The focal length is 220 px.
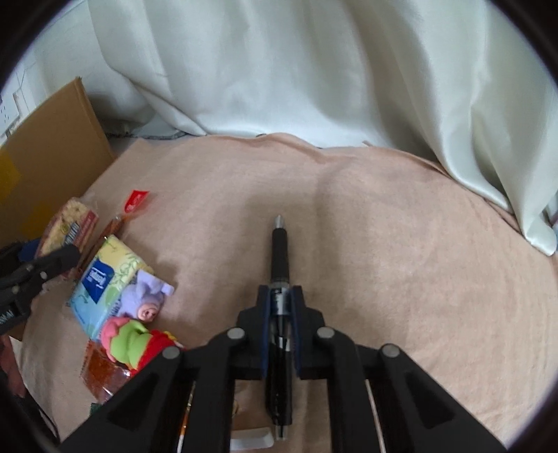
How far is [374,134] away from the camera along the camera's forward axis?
0.219 metres

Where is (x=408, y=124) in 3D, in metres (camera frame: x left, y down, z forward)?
(-0.141, -0.124, 0.182)

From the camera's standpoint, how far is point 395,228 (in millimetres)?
144

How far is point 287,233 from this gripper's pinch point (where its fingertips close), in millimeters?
45

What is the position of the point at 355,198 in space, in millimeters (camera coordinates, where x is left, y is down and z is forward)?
(-60, -32, 163)

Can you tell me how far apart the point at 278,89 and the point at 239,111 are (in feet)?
0.184

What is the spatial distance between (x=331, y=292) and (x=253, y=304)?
0.047 m

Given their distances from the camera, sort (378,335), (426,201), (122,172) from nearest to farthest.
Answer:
(378,335) < (426,201) < (122,172)

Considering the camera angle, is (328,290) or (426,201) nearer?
(328,290)

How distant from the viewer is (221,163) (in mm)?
205

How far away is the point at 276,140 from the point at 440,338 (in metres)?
0.224

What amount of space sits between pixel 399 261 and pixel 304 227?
0.233ft

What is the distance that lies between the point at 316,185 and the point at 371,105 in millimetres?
126

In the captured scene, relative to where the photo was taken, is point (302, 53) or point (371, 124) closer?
point (302, 53)

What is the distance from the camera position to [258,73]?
0.623 feet

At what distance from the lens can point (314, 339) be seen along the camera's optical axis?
0.250 feet

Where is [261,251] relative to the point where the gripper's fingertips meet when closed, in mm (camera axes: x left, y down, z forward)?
(13, -27, 14)

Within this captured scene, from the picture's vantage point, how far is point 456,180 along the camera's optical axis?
15.7cm

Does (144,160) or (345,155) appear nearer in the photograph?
(345,155)

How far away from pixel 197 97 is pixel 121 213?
16.4cm

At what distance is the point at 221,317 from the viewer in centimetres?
11.9

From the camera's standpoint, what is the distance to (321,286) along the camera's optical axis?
0.126 metres

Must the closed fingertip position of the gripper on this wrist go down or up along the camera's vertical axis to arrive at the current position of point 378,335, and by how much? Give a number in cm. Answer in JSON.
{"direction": "down", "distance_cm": 1.9}

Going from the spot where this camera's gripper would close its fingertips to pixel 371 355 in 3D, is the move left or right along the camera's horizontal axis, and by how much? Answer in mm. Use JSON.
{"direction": "right", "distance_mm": 34}

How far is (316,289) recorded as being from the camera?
12.6 centimetres

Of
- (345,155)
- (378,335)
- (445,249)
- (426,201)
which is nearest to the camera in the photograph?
(378,335)

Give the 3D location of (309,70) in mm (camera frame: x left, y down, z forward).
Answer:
(-32, -183, 181)
